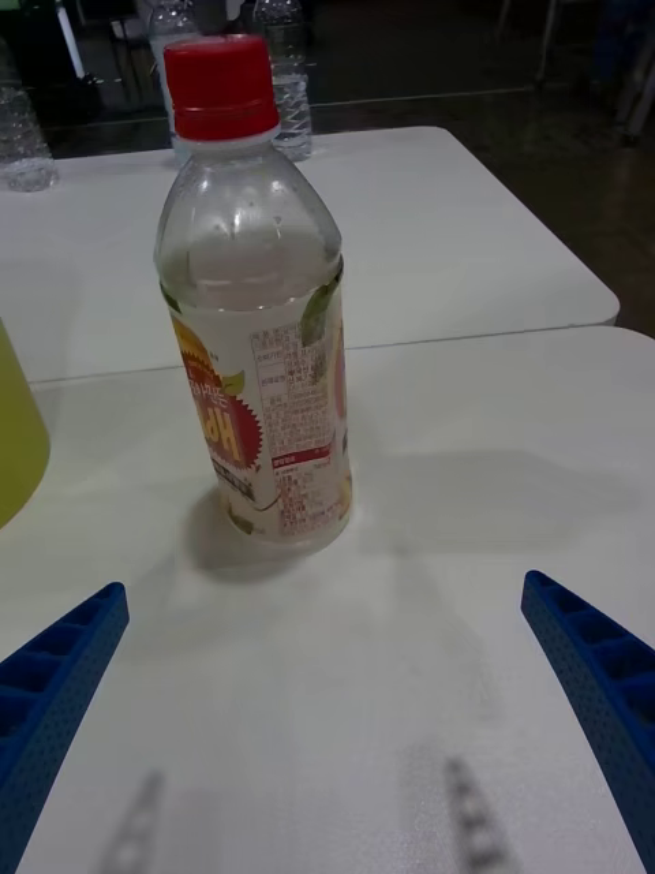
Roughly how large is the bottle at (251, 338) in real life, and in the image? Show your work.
Real span ≈ 19.6 cm
Endpoints: (240, 36), (259, 538)
Span in pixels = √((259 - 240)² + (538 - 36)²) = 502 px
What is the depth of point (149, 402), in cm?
36.8
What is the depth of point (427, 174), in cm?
67.7
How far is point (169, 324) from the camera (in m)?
0.440
